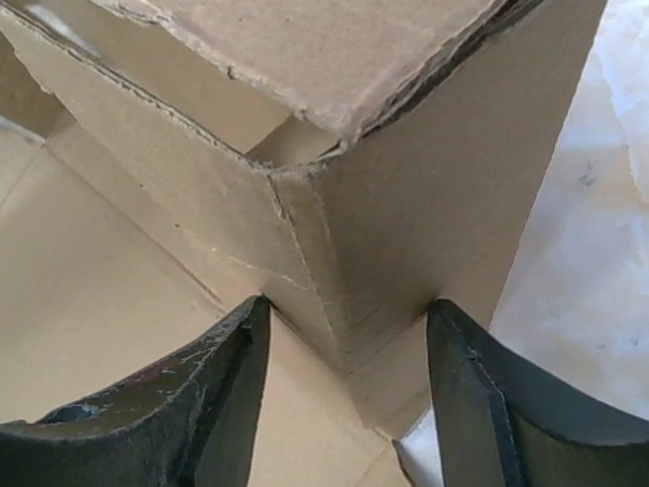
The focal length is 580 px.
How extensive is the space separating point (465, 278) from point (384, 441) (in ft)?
0.374

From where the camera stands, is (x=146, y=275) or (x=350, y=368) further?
(x=146, y=275)

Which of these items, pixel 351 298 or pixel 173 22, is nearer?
pixel 173 22

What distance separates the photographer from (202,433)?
0.288 ft

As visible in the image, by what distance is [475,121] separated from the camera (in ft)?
0.301

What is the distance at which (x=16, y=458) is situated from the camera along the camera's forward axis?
4.4 centimetres

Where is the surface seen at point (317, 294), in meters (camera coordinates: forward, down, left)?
(0.108, 0.009, 0.001)

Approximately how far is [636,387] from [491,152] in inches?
5.93

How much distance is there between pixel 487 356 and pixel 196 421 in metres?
0.051

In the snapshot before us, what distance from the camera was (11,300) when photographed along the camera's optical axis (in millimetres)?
321

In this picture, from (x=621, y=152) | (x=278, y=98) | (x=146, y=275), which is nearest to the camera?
(x=278, y=98)

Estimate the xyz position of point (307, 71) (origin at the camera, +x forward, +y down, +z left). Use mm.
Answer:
(72, -21, 2)

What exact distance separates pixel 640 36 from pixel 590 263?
98 millimetres

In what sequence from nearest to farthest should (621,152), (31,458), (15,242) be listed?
(31,458) < (621,152) < (15,242)

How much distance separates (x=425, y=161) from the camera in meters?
0.089

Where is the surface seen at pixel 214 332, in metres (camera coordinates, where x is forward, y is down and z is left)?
(0.120, 0.018, 0.022)

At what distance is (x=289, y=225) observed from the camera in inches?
3.47

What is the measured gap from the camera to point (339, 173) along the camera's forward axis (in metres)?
0.076

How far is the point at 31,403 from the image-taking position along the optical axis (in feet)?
0.990

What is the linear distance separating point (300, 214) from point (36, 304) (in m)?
0.277

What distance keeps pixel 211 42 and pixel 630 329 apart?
198 mm

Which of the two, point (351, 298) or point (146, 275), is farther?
point (146, 275)

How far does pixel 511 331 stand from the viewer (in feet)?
0.747
